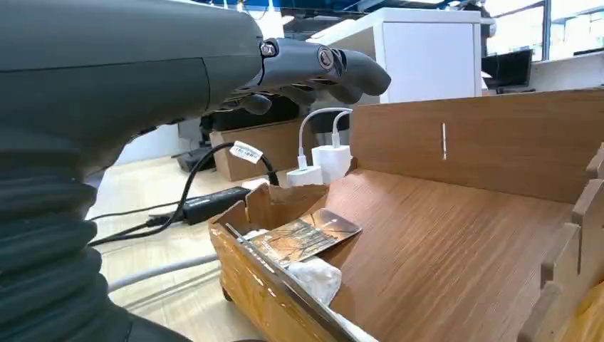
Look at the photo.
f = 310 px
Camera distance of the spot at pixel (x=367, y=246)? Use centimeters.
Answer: about 19.9cm
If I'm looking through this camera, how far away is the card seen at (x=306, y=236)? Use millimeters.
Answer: about 227mm
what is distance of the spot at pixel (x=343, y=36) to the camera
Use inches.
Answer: about 16.8in
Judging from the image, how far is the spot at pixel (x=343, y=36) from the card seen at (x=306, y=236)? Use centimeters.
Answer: about 31.4cm
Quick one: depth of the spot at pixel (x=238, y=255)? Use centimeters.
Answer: about 18.9cm
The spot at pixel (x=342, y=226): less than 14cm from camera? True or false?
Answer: false
